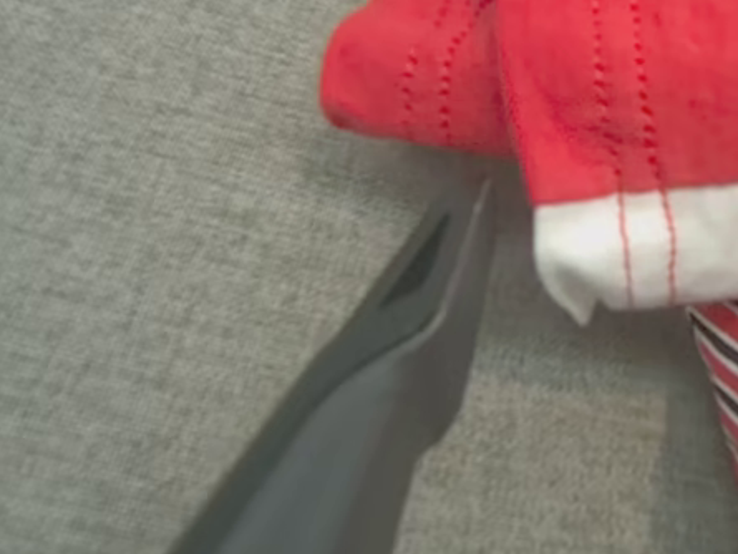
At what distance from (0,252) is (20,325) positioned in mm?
11

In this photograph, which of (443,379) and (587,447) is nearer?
(443,379)

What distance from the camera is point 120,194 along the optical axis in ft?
0.423

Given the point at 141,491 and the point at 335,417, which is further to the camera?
the point at 141,491

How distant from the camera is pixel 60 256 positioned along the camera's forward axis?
124 mm

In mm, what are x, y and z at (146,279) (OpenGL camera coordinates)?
(-28, 0, -124)

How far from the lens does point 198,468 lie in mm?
114

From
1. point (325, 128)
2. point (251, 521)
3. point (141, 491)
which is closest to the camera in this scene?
point (251, 521)

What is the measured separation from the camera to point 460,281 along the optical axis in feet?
0.298

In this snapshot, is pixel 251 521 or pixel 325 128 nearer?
pixel 251 521

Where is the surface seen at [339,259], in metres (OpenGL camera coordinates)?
(-0.004, 0.003, -0.127)

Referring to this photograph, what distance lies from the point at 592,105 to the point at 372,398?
4.6 centimetres

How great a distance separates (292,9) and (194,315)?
58 millimetres

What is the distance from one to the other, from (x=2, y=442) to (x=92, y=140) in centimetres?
4.3

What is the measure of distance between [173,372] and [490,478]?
0.043m

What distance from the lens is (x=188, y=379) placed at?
4.67 inches

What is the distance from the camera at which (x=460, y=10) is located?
11.1 cm

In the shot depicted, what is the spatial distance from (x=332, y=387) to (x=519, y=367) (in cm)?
4.8

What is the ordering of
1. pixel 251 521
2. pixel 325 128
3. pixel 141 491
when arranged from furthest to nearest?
1. pixel 325 128
2. pixel 141 491
3. pixel 251 521

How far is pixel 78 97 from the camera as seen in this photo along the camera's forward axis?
0.135m

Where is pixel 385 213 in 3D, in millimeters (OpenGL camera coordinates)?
(3, 10, -131)

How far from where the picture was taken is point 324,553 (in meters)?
0.071

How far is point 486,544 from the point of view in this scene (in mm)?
112
